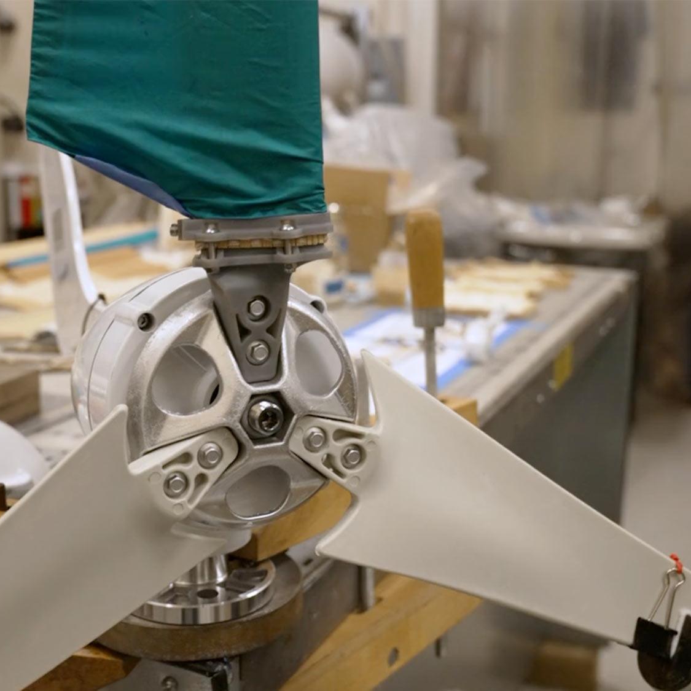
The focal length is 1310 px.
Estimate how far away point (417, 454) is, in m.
0.97
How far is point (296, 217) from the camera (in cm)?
93.8
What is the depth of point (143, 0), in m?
0.87
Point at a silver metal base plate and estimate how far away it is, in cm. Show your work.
Pixel: (212, 595)
Edges: (134, 615), (274, 578)
Span in pixels = √((274 - 134)² + (615 - 578)²) = 145 px
Actual span ≈ 11.5 cm
Distance from the camera = focal length · actual span / span in pixels = 1310 · 11.5 / 145 = 103.9 cm
